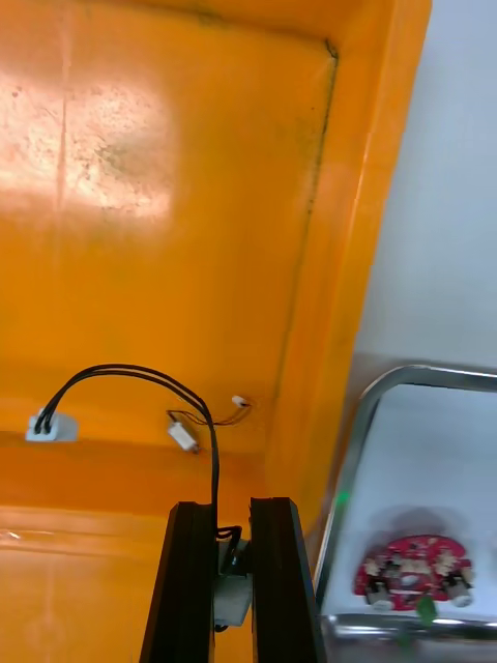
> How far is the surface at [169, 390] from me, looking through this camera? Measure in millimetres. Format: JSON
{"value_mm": 277}
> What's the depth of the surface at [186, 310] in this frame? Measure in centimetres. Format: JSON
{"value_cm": 26.6}
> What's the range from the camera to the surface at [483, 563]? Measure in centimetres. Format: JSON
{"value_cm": 33.3}
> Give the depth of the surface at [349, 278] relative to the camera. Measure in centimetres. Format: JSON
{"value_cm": 20.0}
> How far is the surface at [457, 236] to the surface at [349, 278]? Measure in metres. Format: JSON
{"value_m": 0.119}
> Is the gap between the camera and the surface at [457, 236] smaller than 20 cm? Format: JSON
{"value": false}
